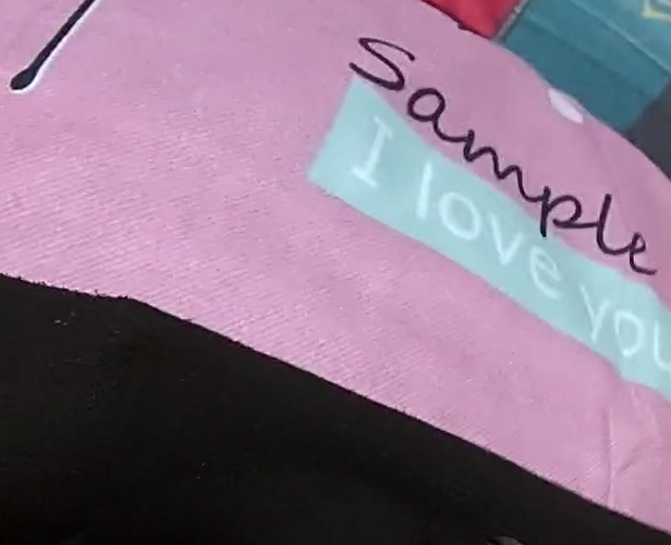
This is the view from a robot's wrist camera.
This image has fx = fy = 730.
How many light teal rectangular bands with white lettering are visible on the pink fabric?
There is one such band on the pink fabric.
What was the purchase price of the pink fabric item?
The purchase price of the pink fabric item cannot be determined from the photo.
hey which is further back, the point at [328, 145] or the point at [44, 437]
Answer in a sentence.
The farther one is the point at [328, 145].
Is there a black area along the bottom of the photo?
Yes, there is.
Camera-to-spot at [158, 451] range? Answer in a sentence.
I'd estimate 14.2 cm.
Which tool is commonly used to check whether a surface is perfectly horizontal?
A spirit level.
